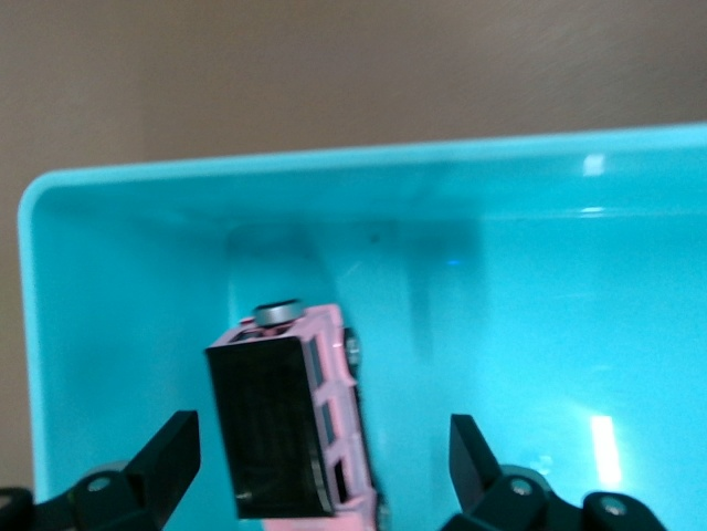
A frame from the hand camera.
Estimate the distance from the camera to the spot at (505, 211).
(A) 0.305 m (B) 0.167 m (C) 1.024 m (D) 0.559 m
B
Work out how far the spot at (474, 237) is from the camera's viewpoint.
(A) 0.064 m (B) 0.125 m (C) 0.175 m (D) 0.089 m
C
Calculate the distance from the spot at (505, 211) to the spot at (497, 417).
(A) 0.149 m (B) 0.084 m
B
Where along the depth axis is the spot at (497, 417), counting from the camera?
(A) 0.110 m (B) 0.069 m (C) 0.176 m
C
distance camera the spot at (122, 190)
(A) 0.275 m (B) 0.058 m (C) 0.126 m
C
please estimate depth for the spot at (689, 417)
(A) 0.318 m (B) 1.240 m (C) 0.628 m (D) 0.161 m
D
